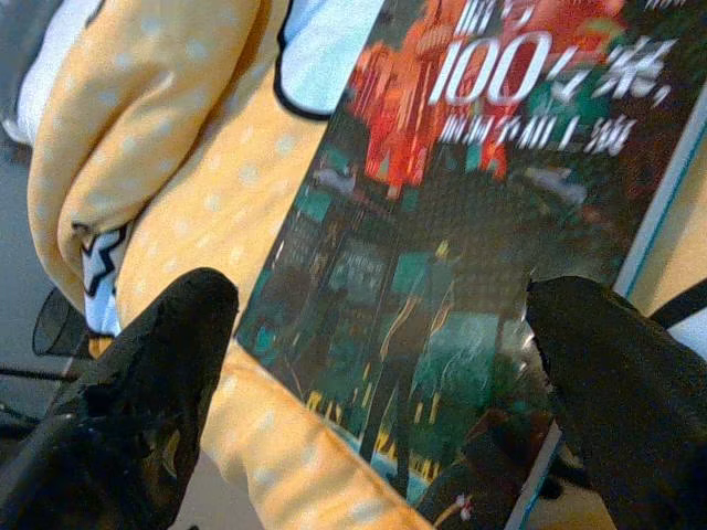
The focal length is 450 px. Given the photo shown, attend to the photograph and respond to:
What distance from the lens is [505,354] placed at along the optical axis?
0.119 metres

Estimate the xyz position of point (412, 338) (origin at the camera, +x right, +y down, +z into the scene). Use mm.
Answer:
(18, 24, 139)

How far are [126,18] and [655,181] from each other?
0.255 meters

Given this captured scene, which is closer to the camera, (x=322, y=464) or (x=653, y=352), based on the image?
(x=653, y=352)

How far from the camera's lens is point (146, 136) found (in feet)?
0.842

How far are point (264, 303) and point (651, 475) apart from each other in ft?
0.498

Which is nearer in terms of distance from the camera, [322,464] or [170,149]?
[322,464]

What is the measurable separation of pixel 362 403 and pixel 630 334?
3.57 inches

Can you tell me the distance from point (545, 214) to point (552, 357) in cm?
4.4

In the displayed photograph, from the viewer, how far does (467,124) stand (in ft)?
0.490

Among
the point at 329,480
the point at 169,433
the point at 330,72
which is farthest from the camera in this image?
the point at 330,72

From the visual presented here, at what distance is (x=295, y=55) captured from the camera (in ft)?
0.798

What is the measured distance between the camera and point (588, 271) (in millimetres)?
110

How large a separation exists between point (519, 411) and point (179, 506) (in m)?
0.081

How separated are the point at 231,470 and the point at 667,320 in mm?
157

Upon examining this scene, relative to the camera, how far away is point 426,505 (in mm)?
122

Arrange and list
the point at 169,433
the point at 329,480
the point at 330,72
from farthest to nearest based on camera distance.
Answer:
the point at 330,72, the point at 329,480, the point at 169,433

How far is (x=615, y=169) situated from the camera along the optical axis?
112mm

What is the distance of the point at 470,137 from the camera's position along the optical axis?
0.147m

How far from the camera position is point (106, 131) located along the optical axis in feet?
0.880

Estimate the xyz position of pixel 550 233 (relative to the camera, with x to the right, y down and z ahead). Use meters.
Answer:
(0.052, -0.007, 0.119)

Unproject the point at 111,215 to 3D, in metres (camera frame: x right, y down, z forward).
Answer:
(-0.155, -0.029, 0.284)

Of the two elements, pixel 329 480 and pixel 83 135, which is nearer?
pixel 329 480
